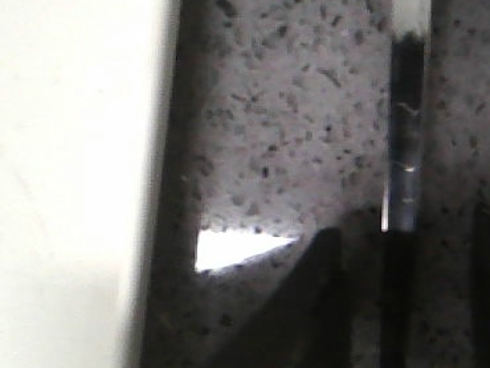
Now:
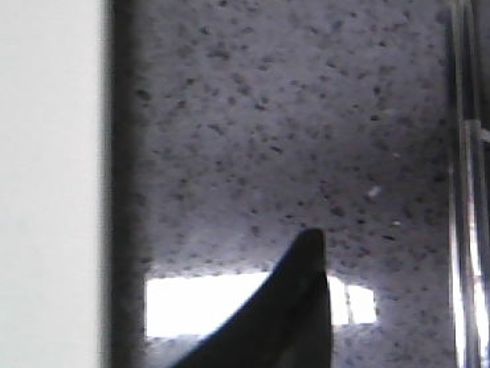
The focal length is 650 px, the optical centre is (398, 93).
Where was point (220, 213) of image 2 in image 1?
[318, 206]
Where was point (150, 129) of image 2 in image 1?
[231, 61]
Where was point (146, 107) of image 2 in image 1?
[228, 28]
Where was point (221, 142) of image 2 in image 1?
[335, 98]
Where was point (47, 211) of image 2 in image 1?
[58, 162]
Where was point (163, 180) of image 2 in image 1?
[239, 142]
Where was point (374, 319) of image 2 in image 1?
out of view
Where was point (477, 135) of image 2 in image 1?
out of view
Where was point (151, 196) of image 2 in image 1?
[218, 164]
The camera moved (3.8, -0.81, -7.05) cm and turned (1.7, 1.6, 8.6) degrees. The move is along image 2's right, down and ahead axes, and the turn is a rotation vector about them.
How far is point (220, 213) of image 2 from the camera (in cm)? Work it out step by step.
Match in image 1: (318, 206)
Lens distortion: small
With the camera's turn undone = (318, 206) rotated by (-1.7, -1.6, -8.6) degrees = (318, 239)
Disparity in x = 318 - 220 = 98 px
Pixels from centre = 318 - 398 = -80 px
Depth = (focal length * move right - pixels from centre * move ahead) / disparity = (650 * 3.8 - (-80) * (-7.05)) / 98 = (2470 - 564) / 98 = 1906 / 98 = 19.4 cm
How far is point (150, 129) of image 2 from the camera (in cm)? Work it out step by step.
Match in image 1: (231, 61)
Lens distortion: small
With the camera's turn undone = (231, 61) rotated by (-1.7, -1.6, -8.6) degrees = (210, 107)
Disparity in x = 210 - 150 = 60 px
Pixels from centre = 210 - 398 = -188 px
Depth = (focal length * move right - pixels from centre * move ahead) / disparity = (650 * 3.8 - (-188) * (-7.05)) / 60 = (2470 - 1325.4) / 60 = 1144.6 / 60 = 19.1 cm
